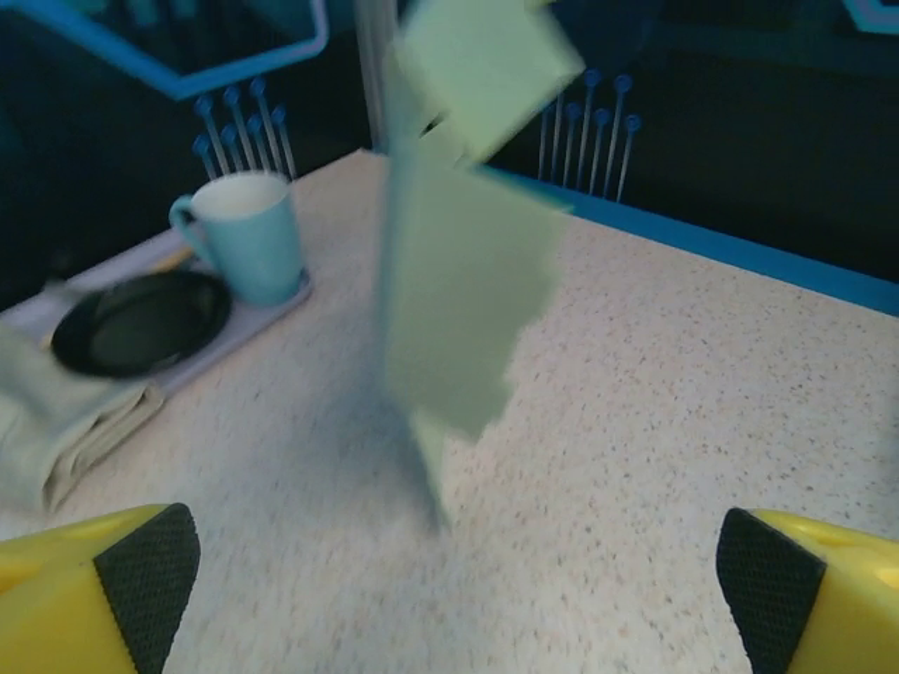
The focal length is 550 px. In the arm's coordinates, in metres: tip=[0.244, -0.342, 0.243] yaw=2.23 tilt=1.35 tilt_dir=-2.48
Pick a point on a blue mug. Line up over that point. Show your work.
Blue mug: at (245, 216)
Where the gripper would land: below the picture
Gap right in the picture ≈ -0.175 m
Gap up in the picture ≈ 0.349 m
Picture right, in the arm's axes = (cos(yaw), sin(yaw)) = (cos(2.23), sin(2.23)) = (-0.612, 0.790)
Picture up, in the arm's axes = (-sin(yaw), cos(yaw)) = (-0.790, -0.612)
Move = gap right × picture right + gap up × picture up = -0.175 × (-0.612, 0.790) + 0.349 × (-0.790, -0.612) = (-0.169, -0.352) m
Goal = tip + move = (0.244, -0.342) + (-0.169, -0.352) = (0.075, -0.694) m
Length of the move = √((-0.169)² + (-0.352)²) = 0.390 m
Lined up before moving (within 0.02 m)? 0.390 ≥ 0.02, so no
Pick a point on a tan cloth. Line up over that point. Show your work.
Tan cloth: at (63, 420)
Where the gripper would land: below the picture
Gap right in the picture ≈ -0.283 m
Gap up in the picture ≈ 0.203 m
Picture right, in the arm's axes = (cos(yaw), sin(yaw)) = (cos(2.23), sin(2.23)) = (-0.612, 0.790)
Picture up, in the arm's axes = (-sin(yaw), cos(yaw)) = (-0.790, -0.612)
Move = gap right × picture right + gap up × picture up = -0.283 × (-0.612, 0.790) + 0.203 × (-0.790, -0.612) = (0.013, -0.348) m
Goal = tip + move = (0.244, -0.342) + (0.013, -0.348) = (0.257, -0.690) m
Length of the move = √(0.013² + (-0.348)²) = 0.348 m
Lined up before moving (within 0.02 m)? 0.348 ≥ 0.02, so no
